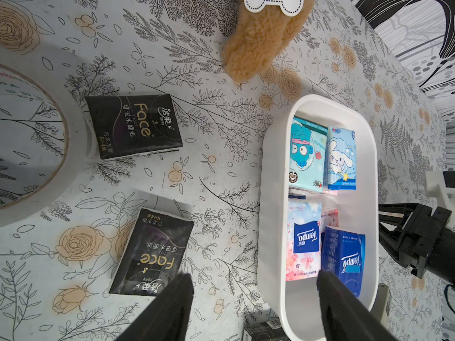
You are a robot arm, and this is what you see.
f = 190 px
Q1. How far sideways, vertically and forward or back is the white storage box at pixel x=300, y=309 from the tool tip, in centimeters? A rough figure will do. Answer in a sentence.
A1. Seen from the gripper's frame, the fingertips reach the white storage box at pixel x=300, y=309 by moving 5 centimeters to the right, 14 centimeters down and 7 centimeters forward.

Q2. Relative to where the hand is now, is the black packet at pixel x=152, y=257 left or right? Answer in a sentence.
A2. With respect to the fingers, the black packet at pixel x=152, y=257 is located on the left.

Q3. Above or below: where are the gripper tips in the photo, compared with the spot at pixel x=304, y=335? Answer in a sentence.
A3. The gripper tips appear above the spot at pixel x=304, y=335 in the photo.

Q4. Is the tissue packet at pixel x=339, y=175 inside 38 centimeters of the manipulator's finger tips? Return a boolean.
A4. true

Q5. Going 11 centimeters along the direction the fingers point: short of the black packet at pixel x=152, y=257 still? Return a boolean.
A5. false

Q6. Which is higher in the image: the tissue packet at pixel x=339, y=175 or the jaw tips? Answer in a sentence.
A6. The tissue packet at pixel x=339, y=175 is higher in the image.

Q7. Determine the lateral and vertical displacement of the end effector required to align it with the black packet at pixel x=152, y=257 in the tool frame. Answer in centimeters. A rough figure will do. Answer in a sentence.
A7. To center the black packet at pixel x=152, y=257 on the tool axis, the gripper moves 8 centimeters to the left and 4 centimeters down.

